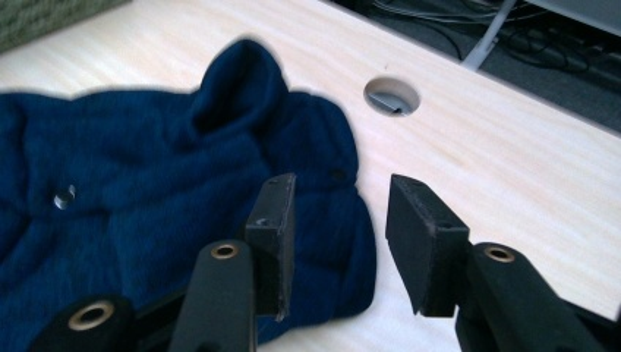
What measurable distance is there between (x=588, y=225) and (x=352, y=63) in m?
0.23

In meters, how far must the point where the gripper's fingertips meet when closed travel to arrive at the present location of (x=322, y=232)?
0.09

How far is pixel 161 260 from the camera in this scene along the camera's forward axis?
178 millimetres

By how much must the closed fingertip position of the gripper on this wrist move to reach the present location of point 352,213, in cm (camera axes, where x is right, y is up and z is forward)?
(1.9, -1.8, 9.6)

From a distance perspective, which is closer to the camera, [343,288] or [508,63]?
[343,288]

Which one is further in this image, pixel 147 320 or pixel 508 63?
pixel 508 63

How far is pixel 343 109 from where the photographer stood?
272 mm

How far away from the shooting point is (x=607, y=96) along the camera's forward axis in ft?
4.60

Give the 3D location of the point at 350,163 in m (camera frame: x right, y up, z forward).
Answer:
(0.030, 0.009, 0.236)

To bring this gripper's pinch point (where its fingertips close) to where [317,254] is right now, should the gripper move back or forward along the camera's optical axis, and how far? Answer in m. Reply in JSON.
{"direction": "forward", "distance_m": 0.079}

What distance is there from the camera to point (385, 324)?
0.597 feet

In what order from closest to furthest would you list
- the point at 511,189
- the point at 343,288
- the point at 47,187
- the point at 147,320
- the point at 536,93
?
the point at 147,320, the point at 343,288, the point at 47,187, the point at 511,189, the point at 536,93

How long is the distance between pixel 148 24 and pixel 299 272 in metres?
0.30

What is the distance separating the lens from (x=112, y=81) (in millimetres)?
276

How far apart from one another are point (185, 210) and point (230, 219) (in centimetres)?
2.8

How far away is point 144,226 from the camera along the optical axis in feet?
0.61

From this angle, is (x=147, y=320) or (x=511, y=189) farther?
(x=511, y=189)

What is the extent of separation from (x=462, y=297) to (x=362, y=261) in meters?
0.12

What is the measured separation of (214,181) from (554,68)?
184.6 centimetres

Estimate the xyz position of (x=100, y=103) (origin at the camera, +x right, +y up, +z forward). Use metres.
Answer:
(-0.166, 0.057, 0.251)

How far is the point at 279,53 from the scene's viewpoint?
308 mm

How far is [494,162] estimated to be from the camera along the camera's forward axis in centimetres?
25.0

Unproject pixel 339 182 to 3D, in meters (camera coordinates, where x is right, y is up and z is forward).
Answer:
(0.021, -0.005, 0.225)

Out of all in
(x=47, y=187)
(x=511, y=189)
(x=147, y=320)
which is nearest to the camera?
(x=147, y=320)

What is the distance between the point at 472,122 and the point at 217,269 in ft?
0.88

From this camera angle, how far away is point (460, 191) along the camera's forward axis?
0.23 metres

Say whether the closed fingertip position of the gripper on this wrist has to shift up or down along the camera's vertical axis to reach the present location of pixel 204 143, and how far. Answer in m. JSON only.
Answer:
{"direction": "up", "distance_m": 0.030}
